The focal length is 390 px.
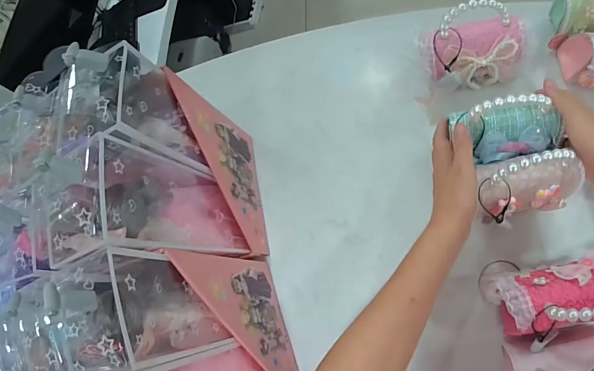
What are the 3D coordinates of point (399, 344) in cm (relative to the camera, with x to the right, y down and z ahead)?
(9.3, 15.4, 34.4)

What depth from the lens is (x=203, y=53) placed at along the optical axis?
4.895 ft

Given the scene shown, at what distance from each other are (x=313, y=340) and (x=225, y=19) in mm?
1831

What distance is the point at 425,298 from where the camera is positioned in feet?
1.185

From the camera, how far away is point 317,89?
588 mm

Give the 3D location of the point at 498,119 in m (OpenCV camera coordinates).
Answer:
(0.232, -0.083, 0.411)

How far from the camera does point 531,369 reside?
331 mm

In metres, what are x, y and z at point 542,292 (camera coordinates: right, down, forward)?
(0.249, 0.110, 0.331)

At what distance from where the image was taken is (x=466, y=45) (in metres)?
0.461

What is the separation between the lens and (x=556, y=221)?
0.449m

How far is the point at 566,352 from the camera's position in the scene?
1.076ft

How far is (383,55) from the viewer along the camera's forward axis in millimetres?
572

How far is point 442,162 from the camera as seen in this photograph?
42.5cm
